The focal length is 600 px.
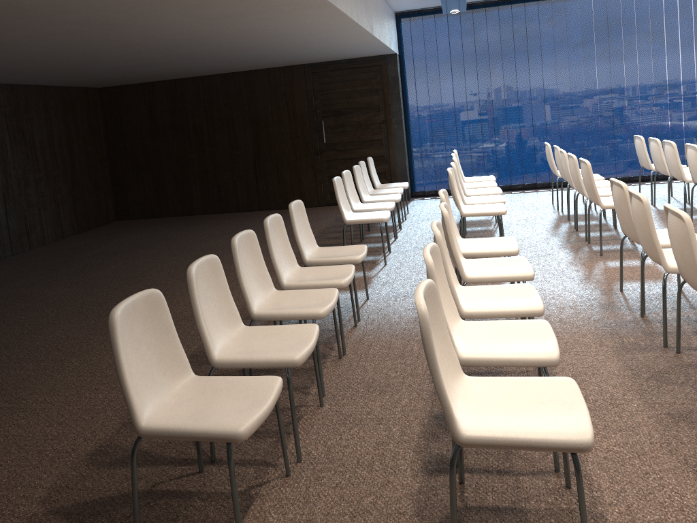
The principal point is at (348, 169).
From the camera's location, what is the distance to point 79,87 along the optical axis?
1028cm

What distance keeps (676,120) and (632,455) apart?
8.13m

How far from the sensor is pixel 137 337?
2.38 metres

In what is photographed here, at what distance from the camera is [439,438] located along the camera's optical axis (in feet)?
9.10

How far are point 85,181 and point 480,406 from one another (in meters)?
9.55

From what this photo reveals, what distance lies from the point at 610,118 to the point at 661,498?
816 centimetres

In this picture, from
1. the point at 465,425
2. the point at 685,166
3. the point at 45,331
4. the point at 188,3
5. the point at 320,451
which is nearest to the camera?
the point at 465,425

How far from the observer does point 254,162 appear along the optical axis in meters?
10.4

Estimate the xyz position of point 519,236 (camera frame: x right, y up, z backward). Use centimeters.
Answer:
(190, -75, -666)

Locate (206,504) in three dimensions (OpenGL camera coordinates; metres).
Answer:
(-0.58, -1.38, -2.45)

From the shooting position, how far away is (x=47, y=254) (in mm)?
8385

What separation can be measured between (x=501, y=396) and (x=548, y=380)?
0.20 metres

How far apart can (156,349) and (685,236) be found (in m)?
2.56

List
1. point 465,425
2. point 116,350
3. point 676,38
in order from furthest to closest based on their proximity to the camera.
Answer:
point 676,38 → point 116,350 → point 465,425

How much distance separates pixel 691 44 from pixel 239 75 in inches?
286

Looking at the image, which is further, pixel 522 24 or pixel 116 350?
pixel 522 24

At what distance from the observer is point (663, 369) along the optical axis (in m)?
3.23

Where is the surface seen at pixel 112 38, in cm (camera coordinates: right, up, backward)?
(-222, 123, -562)

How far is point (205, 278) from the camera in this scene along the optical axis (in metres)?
2.98

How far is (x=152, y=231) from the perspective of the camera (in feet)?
31.0

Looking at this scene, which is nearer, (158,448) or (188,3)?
(158,448)

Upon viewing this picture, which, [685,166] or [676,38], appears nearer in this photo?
[685,166]

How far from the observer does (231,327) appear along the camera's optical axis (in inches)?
121
